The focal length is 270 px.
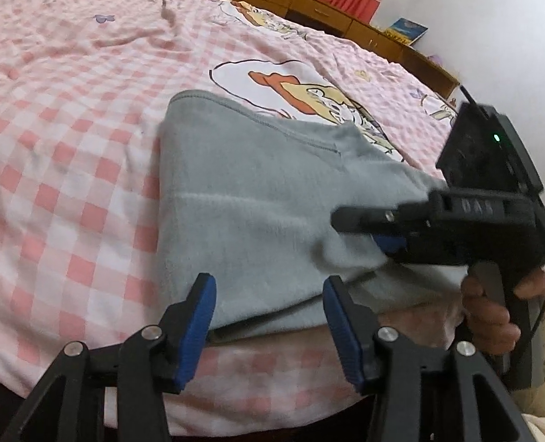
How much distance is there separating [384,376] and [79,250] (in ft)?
0.532

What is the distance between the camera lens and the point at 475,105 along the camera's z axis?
0.152m

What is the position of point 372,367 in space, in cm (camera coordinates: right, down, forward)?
(3.0, 4.4, 6.9)

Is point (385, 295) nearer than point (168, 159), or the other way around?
point (168, 159)

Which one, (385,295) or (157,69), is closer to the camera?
(385,295)

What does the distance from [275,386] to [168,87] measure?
0.310m

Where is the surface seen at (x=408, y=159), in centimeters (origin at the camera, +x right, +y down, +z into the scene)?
(22.7, -10.0, 40.7)

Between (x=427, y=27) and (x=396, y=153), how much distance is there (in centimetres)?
280.2

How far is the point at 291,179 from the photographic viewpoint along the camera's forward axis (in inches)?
7.90

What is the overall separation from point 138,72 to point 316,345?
1.197 ft

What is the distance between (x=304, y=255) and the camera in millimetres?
175

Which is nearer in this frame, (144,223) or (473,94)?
(144,223)

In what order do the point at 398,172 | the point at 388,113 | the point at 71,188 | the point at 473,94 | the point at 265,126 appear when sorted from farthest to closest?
the point at 473,94 > the point at 388,113 > the point at 398,172 > the point at 265,126 > the point at 71,188

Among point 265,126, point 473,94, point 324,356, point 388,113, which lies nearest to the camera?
point 324,356

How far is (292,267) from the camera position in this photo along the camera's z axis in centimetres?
16.7

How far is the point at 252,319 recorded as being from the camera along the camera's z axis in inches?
5.69

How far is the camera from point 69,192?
5.41 inches

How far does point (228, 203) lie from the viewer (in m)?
0.163

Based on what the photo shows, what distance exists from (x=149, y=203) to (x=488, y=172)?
23.3 cm

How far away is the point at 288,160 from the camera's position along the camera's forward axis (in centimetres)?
21.0

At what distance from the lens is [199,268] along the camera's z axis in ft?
0.455

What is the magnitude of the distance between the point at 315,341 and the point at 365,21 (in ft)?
10.307

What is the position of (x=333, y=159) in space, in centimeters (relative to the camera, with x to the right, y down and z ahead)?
(5.9, -5.9, 25.4)
